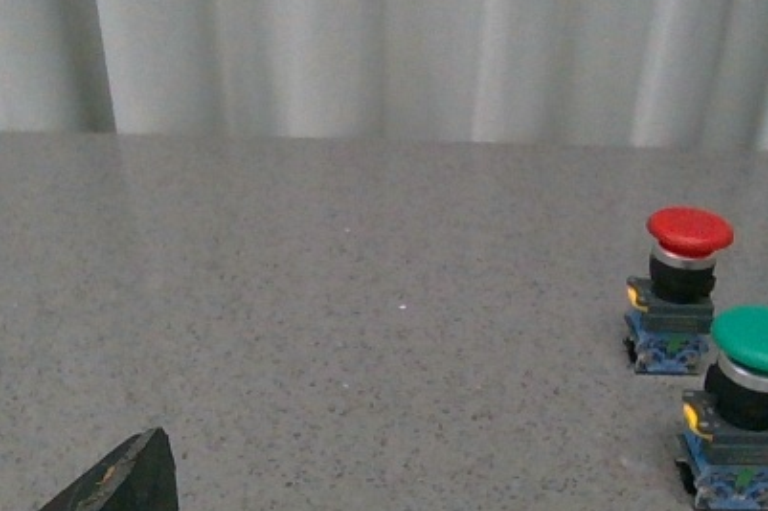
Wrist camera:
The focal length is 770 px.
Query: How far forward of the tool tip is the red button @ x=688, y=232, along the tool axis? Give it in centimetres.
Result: ~23.0 cm
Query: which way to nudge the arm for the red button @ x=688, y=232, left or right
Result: right
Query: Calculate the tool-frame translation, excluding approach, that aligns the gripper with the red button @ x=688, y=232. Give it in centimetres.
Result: right 12.2 cm, down 8.0 cm
